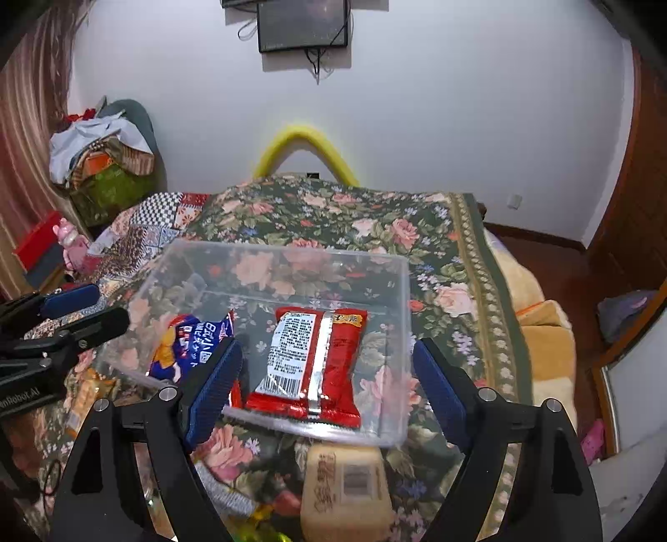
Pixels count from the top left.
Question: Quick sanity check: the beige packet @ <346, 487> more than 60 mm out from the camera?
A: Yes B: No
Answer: A: Yes

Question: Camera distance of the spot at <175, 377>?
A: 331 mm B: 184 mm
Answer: B: 184 mm

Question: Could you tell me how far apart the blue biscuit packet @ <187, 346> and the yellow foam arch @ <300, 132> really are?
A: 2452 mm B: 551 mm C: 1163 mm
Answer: C: 1163 mm

